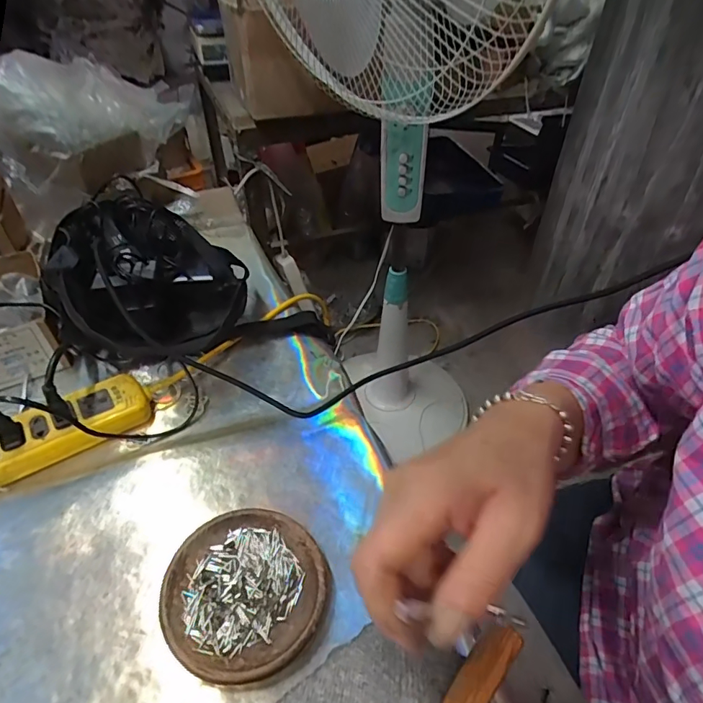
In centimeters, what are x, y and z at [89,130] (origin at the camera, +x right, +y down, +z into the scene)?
(-37.8, -32.0, 67.7)

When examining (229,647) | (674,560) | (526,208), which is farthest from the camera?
(526,208)

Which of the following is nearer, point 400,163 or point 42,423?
point 42,423

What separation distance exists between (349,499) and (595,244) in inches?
30.03

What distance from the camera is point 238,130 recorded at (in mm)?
821

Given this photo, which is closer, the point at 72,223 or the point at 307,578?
the point at 307,578

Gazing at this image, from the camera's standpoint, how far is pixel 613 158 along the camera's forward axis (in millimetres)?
827

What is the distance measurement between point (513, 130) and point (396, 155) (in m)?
1.82

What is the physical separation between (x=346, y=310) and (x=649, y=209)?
73.0 centimetres

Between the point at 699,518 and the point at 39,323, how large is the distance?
0.56 m

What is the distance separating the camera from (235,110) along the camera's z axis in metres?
0.94

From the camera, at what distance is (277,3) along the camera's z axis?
1.896 feet

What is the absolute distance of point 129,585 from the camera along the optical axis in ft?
1.15

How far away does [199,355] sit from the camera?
1.736 ft

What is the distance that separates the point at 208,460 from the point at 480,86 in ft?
1.44

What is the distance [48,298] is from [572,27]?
3.826 ft

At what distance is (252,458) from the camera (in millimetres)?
429

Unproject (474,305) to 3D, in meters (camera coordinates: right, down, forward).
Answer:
(0.440, -0.166, 1.679)

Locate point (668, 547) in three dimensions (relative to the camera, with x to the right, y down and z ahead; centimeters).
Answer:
(17.1, 10.6, 25.3)

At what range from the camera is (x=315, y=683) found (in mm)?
261

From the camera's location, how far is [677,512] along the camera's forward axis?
250 mm

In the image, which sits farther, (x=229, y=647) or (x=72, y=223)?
(x=72, y=223)

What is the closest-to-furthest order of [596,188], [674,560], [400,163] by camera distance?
1. [674,560]
2. [400,163]
3. [596,188]
